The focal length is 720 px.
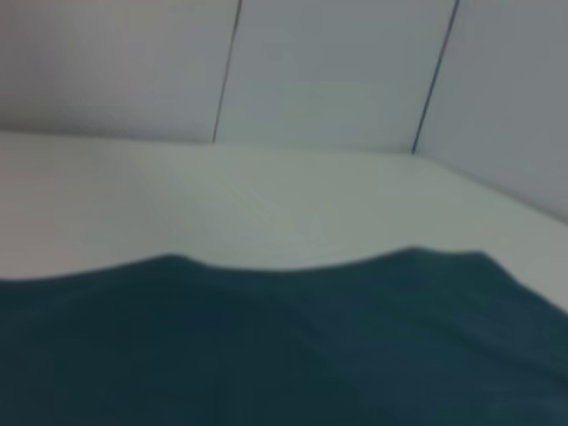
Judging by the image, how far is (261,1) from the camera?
91.4cm

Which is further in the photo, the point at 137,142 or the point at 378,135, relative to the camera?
the point at 378,135

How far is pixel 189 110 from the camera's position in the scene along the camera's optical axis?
924 mm

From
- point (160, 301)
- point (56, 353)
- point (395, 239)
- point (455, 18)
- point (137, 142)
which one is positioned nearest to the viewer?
point (56, 353)

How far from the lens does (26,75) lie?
2.619 feet

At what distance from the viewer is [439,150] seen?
3.730 ft

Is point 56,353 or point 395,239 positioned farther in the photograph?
point 395,239

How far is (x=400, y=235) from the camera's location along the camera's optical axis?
2.494ft

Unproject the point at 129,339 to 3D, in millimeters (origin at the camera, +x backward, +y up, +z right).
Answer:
(-444, -78, -94)

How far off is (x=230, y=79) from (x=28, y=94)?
25.4 centimetres

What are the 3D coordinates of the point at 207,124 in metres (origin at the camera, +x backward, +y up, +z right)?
(-0.947, 0.115, -0.100)

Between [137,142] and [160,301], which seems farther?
[137,142]

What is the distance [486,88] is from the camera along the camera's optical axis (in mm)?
1066

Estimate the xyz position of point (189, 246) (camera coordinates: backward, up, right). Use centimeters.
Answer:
(-60.8, -2.8, -8.0)

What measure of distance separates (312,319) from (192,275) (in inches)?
3.83

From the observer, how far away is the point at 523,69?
101.6 cm

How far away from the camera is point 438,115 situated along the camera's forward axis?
3.733 feet

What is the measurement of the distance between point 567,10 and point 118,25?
574 millimetres

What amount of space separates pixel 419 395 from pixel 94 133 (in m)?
0.559

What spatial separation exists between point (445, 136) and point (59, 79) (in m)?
0.591

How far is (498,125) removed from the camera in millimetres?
1051

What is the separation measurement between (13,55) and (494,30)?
655 millimetres

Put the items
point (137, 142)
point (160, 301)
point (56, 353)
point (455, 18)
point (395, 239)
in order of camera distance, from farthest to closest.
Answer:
point (455, 18) → point (137, 142) → point (395, 239) → point (160, 301) → point (56, 353)
